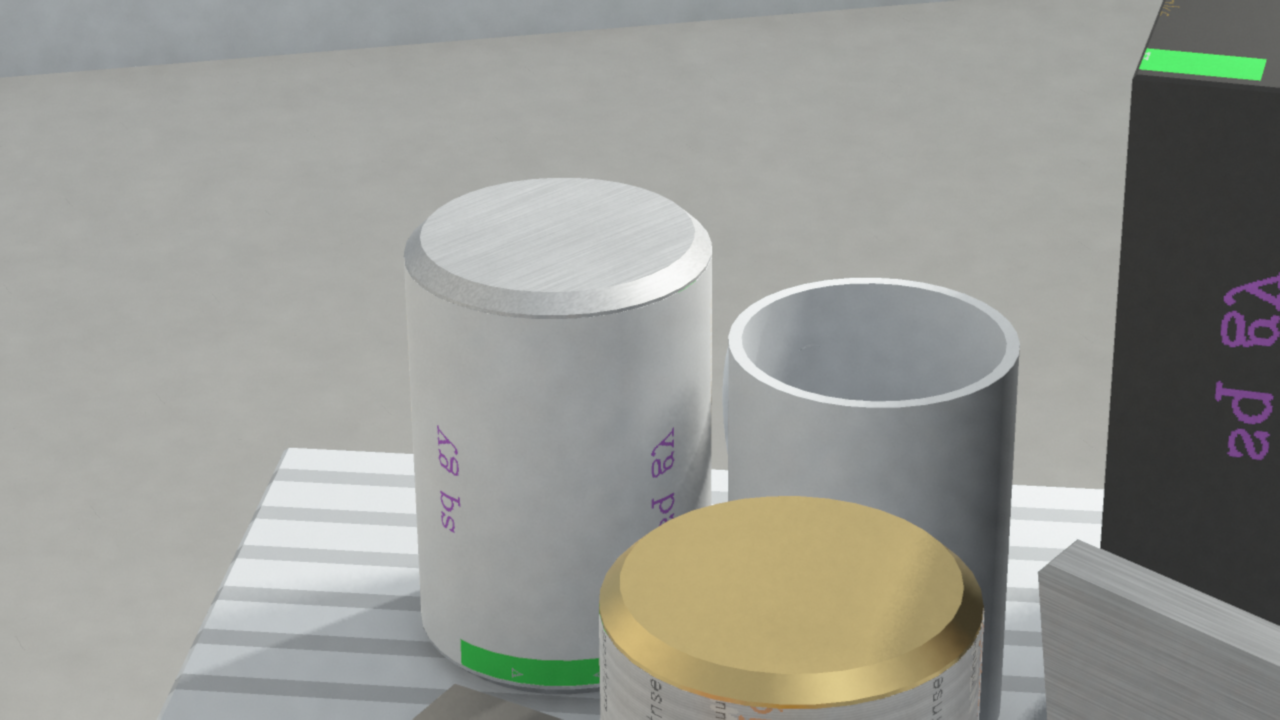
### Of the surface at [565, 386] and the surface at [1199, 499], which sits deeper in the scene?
The surface at [565, 386].

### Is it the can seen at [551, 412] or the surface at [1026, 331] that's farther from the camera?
The surface at [1026, 331].

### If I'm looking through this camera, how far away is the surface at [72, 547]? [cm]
263 cm.

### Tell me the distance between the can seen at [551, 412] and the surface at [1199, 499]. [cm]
17 cm.

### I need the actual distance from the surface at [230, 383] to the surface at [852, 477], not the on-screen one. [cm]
227 cm.

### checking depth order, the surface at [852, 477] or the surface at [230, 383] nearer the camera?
The surface at [852, 477].

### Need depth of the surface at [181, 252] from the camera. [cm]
317 cm.

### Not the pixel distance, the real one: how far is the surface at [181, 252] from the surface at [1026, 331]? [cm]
88 cm.

